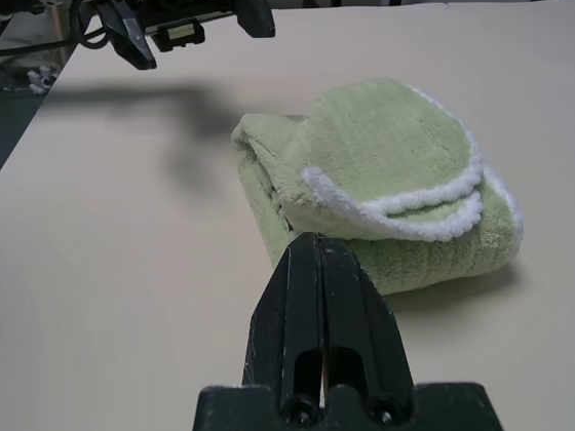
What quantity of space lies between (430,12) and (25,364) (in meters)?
0.717

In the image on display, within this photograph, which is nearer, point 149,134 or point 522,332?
point 522,332

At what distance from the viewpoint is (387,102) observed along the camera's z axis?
23.3 cm

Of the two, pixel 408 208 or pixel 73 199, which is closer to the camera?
pixel 408 208

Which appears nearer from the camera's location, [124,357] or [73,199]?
[124,357]

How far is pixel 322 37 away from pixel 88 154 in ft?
1.175

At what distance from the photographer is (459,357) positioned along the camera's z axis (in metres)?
0.191

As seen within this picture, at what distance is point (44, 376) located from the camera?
0.168 m

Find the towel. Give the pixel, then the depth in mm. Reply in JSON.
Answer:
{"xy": [381, 185], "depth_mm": 199}

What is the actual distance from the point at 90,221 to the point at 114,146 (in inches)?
3.52

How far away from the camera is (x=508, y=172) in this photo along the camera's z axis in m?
0.310

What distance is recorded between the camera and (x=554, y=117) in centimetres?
38.9

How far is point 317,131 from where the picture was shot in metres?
0.215

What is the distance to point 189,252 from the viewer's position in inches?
9.13

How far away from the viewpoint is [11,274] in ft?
0.683

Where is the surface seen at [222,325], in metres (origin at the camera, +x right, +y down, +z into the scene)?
(-0.032, 0.054, 0.196)

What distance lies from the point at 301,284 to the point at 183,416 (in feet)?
0.346

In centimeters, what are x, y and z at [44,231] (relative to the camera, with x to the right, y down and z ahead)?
(-14.6, 1.0, 23.6)
